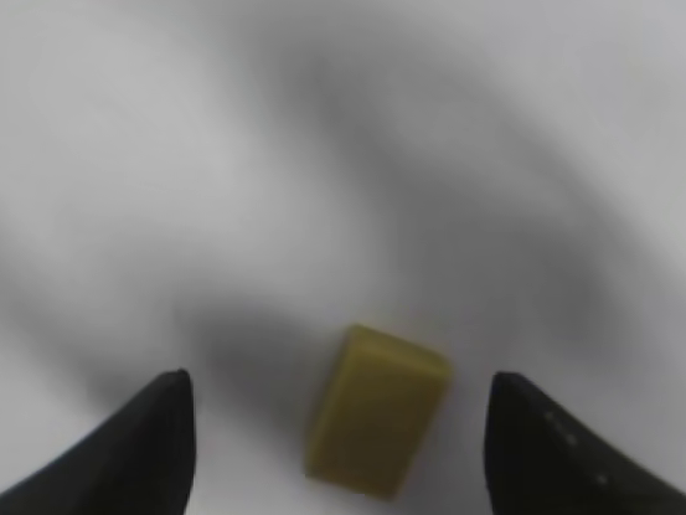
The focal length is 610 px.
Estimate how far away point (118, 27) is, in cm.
11.7
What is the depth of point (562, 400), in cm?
13.8
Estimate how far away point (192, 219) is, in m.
0.126
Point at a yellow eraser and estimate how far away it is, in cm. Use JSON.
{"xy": [375, 407], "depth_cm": 12.6}
